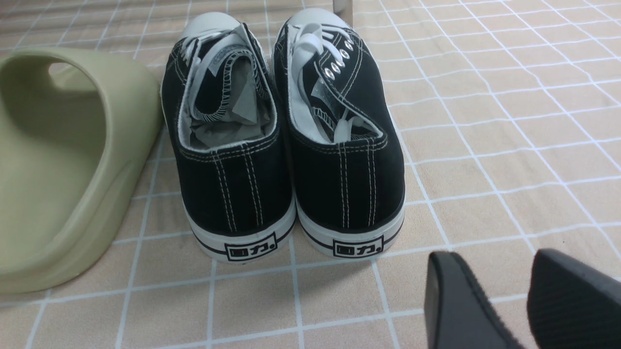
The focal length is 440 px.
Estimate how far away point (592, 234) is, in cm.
27.3
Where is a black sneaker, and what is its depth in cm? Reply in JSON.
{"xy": [219, 105], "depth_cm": 28.7}
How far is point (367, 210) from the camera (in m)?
0.239
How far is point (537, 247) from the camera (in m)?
0.268
